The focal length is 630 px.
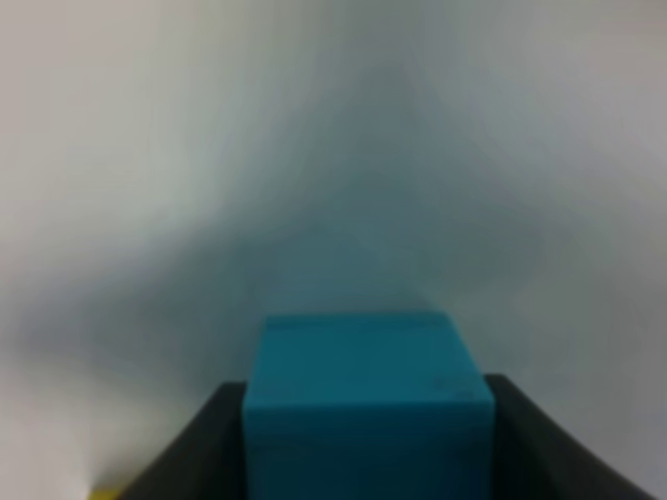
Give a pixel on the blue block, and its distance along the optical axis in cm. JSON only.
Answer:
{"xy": [365, 400], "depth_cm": 10.0}

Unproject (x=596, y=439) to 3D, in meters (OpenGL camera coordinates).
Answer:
(0.058, -0.042, -0.142)

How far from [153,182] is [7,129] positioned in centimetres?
2.8

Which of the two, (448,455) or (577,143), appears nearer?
(448,455)

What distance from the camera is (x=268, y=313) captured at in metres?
0.131

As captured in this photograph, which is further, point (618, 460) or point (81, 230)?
point (618, 460)

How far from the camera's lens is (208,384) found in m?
0.134

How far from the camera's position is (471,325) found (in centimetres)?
13.4

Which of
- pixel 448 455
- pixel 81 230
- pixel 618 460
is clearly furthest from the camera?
pixel 618 460

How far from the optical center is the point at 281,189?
12.5 cm

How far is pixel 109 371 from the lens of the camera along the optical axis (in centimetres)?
13.2

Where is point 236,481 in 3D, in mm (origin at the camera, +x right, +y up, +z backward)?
(-16, -38, -104)

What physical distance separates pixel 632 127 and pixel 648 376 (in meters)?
0.054

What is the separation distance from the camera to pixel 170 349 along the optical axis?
0.131 meters

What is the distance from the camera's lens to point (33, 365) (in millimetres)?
130

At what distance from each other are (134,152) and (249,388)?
0.050m

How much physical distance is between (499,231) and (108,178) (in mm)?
78

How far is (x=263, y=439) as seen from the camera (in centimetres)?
10.0
